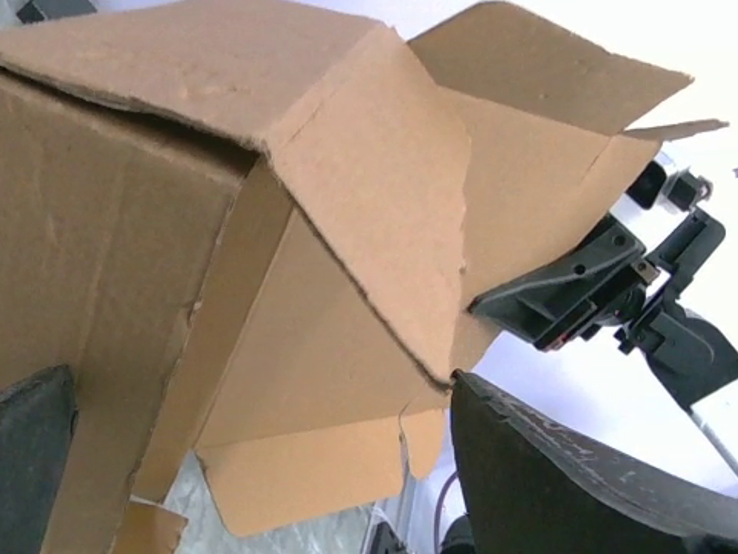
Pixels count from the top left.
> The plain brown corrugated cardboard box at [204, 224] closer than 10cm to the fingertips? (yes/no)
Yes.
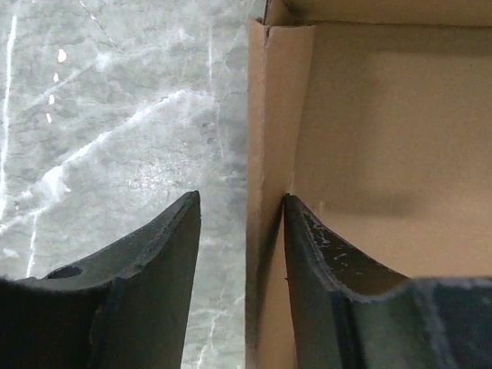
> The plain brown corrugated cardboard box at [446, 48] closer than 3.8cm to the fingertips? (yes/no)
No.
